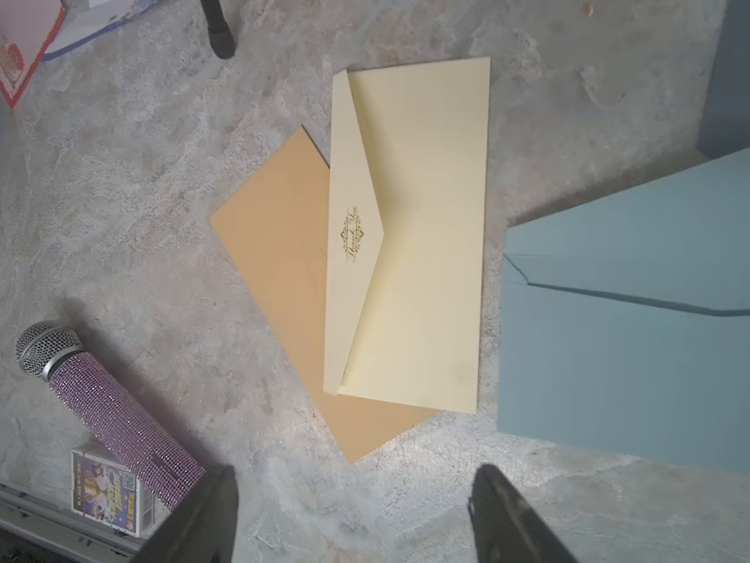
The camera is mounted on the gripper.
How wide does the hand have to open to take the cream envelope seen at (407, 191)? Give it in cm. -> About 11.3 centimeters
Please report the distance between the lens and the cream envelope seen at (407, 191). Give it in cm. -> About 28.2 centimeters
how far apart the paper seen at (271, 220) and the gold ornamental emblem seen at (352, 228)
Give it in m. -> About 0.073 meters
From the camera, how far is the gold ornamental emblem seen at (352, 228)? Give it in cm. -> About 29.5 centimeters
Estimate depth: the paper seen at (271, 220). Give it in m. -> About 0.322 meters
